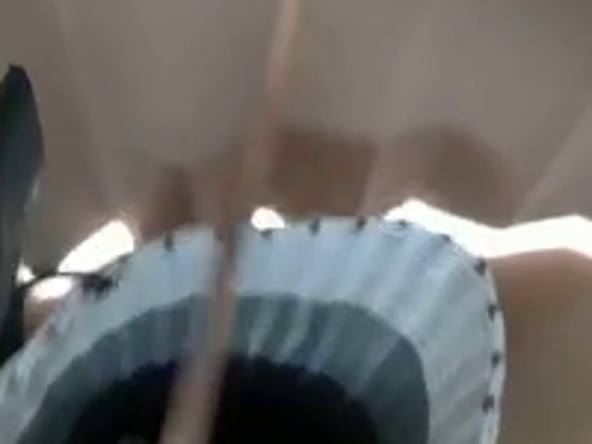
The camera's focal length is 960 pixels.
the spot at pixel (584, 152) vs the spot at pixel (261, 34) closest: The spot at pixel (261, 34).
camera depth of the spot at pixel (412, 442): 81.6 centimeters.
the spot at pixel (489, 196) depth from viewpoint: 105.8 centimeters.
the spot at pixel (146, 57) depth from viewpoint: 72.1 centimeters.
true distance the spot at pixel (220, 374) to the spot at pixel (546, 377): 42.2 centimeters.
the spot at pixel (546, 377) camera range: 117.6 centimeters.
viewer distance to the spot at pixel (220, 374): 99.5 centimeters.
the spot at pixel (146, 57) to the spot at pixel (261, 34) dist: 9.0 centimeters.
